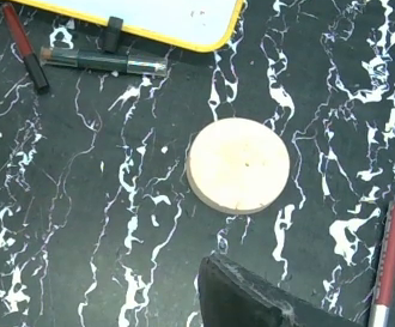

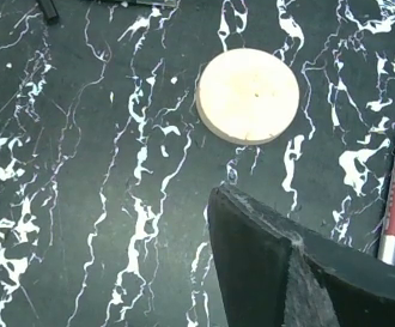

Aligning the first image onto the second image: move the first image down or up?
up
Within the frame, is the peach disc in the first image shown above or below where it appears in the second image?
below
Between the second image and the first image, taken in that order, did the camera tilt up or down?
up
